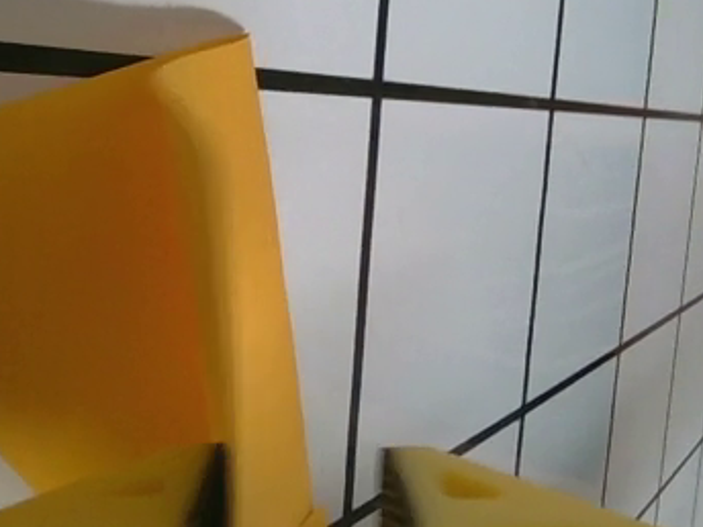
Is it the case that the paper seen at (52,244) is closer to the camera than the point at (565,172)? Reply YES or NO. YES.
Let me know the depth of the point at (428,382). Approximately 21.7cm.
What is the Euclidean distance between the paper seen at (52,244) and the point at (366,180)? Approximately 8.9cm.
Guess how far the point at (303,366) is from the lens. Approximately 17.0cm.
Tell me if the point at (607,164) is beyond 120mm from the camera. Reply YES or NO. YES.
